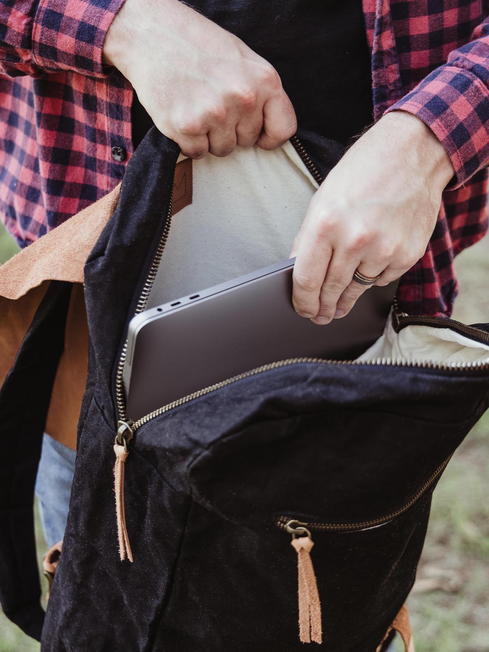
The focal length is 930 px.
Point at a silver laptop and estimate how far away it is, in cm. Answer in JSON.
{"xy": [237, 336], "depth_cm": 65.3}
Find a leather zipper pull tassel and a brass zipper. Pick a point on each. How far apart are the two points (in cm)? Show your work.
Leather zipper pull tassel: at (119, 486), depth: about 65.1 cm
Brass zipper: at (137, 311), depth: about 65.2 cm
Difference in the image plane: about 12.4 cm
Depth difference = 65.2 - 65.1 = 0.1 cm
Straight-line distance = sqrt(difference in the image plane^2 + depth difference^2) = sqrt(12.4^2 + 0.1^2) = 12.4 cm
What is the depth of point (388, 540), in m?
0.67
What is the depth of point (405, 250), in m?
0.63
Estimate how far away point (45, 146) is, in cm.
76.2
